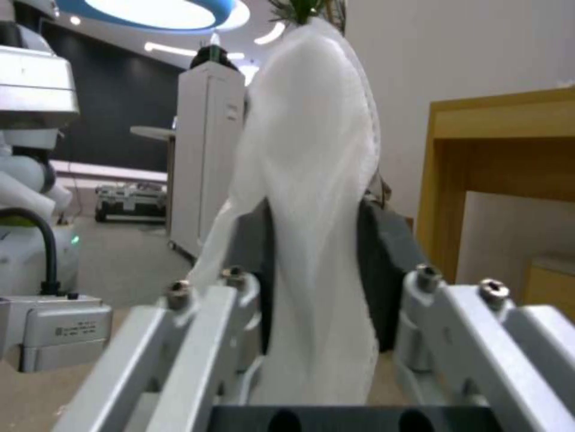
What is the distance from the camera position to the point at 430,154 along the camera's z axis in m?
1.08

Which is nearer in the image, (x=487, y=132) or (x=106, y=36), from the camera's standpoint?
(x=487, y=132)

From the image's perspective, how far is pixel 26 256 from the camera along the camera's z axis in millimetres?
1125

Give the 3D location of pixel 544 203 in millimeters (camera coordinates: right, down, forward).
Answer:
(1049, -39, 1190)

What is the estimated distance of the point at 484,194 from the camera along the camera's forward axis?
1.35 meters

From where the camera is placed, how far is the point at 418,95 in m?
1.60

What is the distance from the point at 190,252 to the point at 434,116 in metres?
1.61

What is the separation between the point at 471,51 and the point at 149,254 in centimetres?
214.4

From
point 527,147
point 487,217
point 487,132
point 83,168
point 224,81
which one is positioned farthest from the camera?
point 83,168

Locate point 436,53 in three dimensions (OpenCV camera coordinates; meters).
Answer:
(0.776, -0.643, 1.527)

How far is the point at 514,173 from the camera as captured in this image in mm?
1168

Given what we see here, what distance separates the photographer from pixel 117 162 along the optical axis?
224.41 inches

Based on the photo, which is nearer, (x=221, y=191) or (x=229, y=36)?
(x=221, y=191)

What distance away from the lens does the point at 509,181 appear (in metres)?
1.18

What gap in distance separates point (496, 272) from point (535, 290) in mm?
327

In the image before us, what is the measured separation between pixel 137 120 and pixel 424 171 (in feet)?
19.80

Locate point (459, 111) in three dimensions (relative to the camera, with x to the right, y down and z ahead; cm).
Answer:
(61.4, -28.2, 104.4)

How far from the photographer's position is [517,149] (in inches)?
45.33

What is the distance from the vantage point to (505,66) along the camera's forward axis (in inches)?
50.70

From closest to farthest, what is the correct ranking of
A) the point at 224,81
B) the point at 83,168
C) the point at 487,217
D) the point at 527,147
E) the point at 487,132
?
1. the point at 487,132
2. the point at 527,147
3. the point at 487,217
4. the point at 224,81
5. the point at 83,168

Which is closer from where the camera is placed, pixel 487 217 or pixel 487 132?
pixel 487 132

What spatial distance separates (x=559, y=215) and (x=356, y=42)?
132.9 centimetres

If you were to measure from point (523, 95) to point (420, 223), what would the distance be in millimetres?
434
